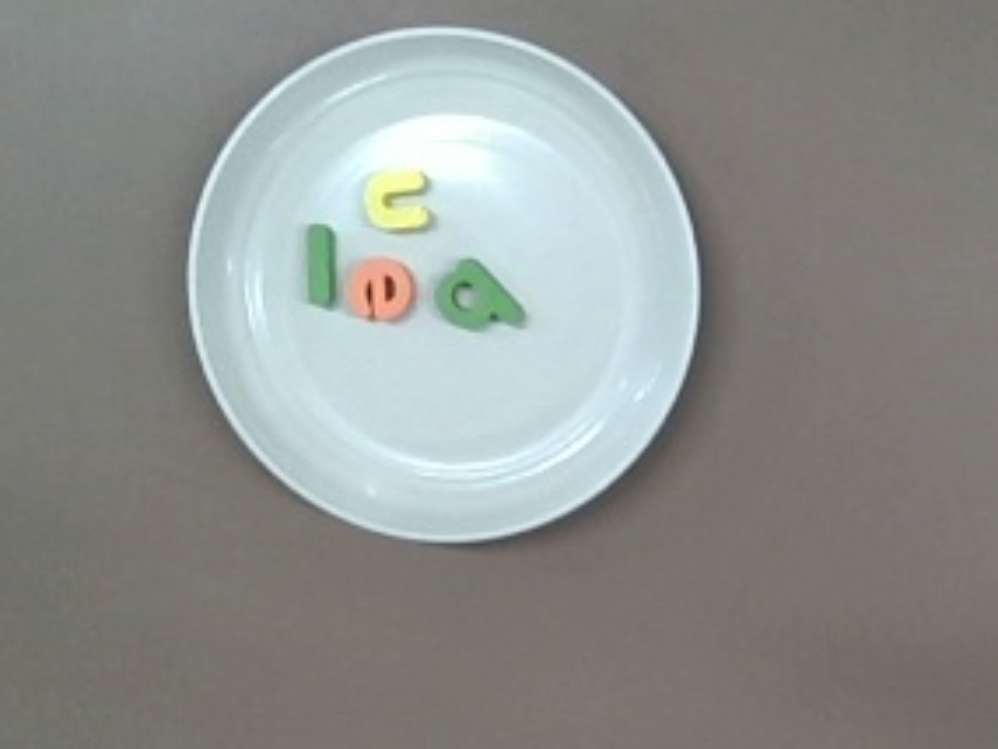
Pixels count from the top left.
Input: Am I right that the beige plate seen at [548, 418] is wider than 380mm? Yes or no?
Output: No
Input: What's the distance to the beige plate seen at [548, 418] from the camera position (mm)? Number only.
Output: 550
